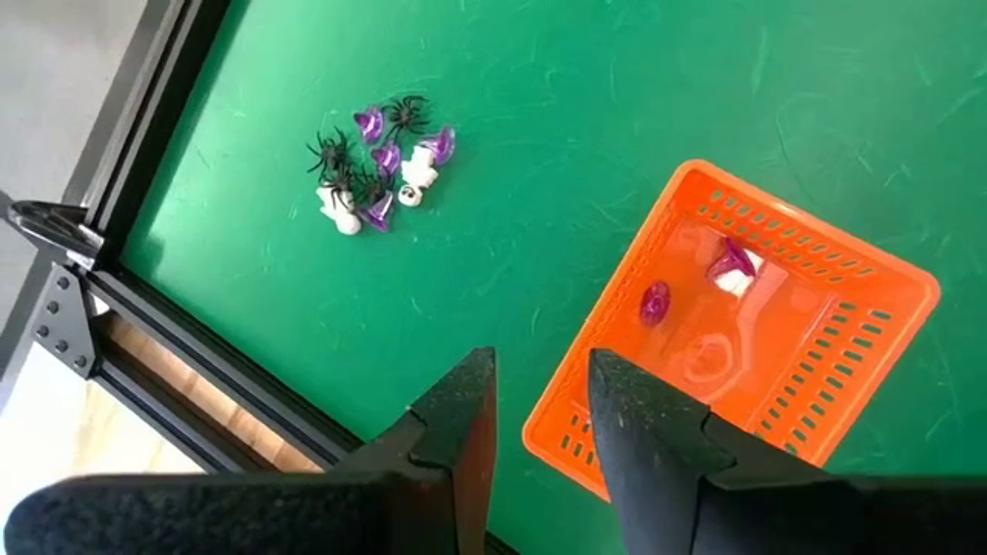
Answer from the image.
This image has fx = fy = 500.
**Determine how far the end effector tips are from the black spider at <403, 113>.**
The gap is 240 millimeters.

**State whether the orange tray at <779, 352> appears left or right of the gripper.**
Right, I think.

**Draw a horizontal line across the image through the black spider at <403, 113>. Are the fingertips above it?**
No.

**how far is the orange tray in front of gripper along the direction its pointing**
That'd be 134 millimeters.

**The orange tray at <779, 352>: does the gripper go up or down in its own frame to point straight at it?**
You'd move down.

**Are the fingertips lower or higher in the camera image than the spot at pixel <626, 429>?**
The fingertips are higher in the camera image.

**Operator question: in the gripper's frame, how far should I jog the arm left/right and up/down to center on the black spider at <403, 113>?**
Shift 69 millimeters left and 48 millimeters up.

